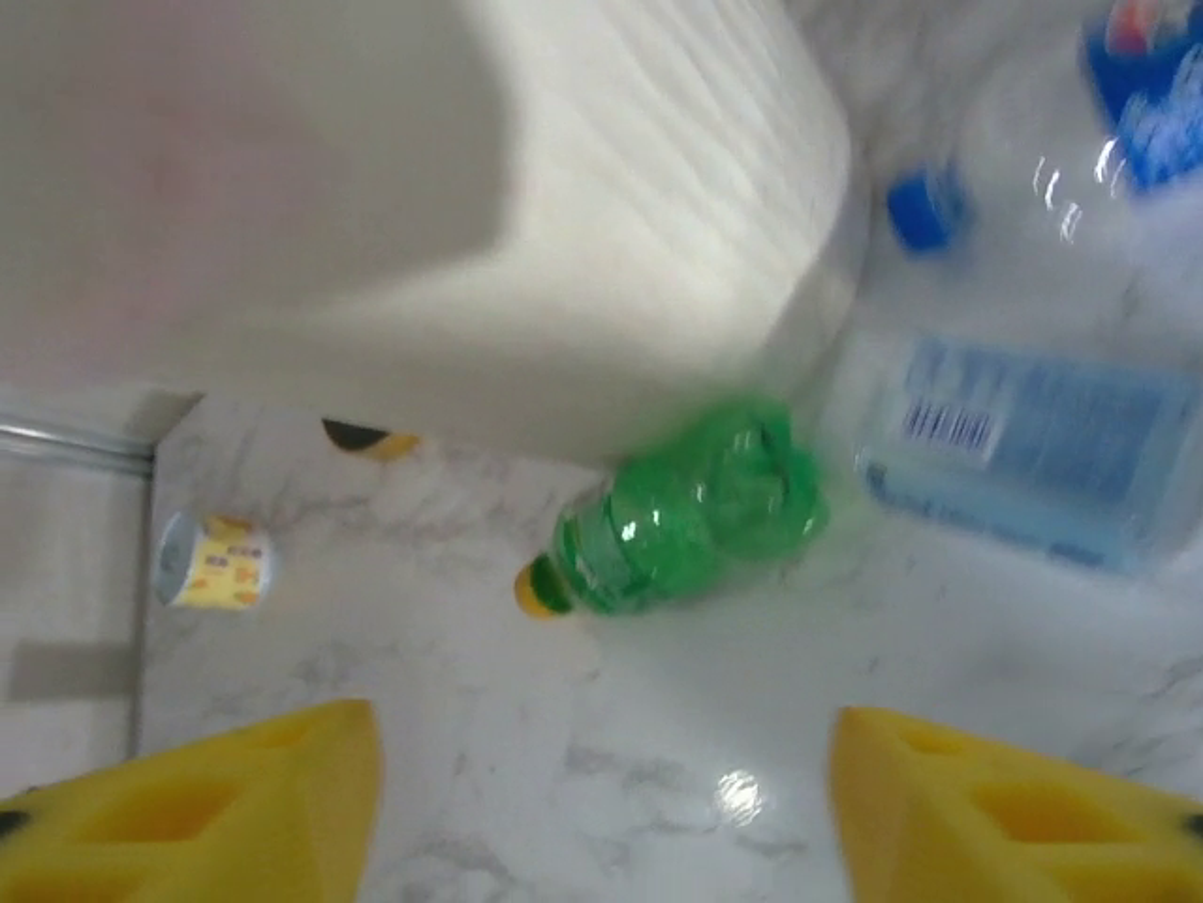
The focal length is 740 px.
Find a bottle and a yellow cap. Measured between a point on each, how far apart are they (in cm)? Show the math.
Bottle: pixel (724, 497), depth ≈ 26.9 cm
Yellow cap: pixel (523, 591), depth ≈ 35.6 cm
Offset in the image plane ≈ 9.6 cm
Depth offset = 35.6 - 26.9 = 8.7 cm
Straight-line distance = sqrt(offset in the image plane^2 + depth offset^2) = sqrt(9.6^2 + 8.7^2) = 13.0 cm
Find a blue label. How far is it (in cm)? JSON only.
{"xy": [1147, 51], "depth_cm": 20.6}
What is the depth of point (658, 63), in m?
0.19
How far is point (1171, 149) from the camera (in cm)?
21.2
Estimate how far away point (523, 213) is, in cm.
18.2
